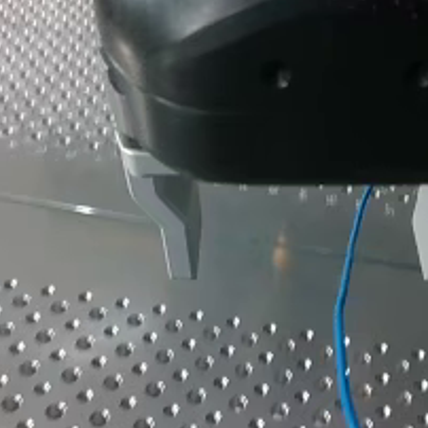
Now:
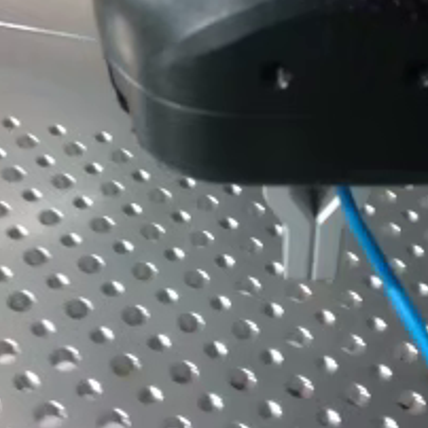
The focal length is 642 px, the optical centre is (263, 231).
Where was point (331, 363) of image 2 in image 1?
out of view
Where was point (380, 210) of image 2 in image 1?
[395, 379]
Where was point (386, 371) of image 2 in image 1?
out of view
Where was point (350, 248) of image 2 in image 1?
[367, 414]
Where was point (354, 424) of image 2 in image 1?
out of view
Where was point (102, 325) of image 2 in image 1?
out of view
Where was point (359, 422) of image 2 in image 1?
out of view
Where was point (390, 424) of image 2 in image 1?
out of view
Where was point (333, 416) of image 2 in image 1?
out of view
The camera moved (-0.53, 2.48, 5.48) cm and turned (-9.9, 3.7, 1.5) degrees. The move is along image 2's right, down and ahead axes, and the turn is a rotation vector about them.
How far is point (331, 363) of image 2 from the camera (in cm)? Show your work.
In image 1: out of view, so can't triangulate
Depth by eye ≈ 23.4 cm
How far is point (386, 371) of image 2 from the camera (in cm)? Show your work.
In image 1: out of view, so can't triangulate
Depth by eye ≈ 23.5 cm
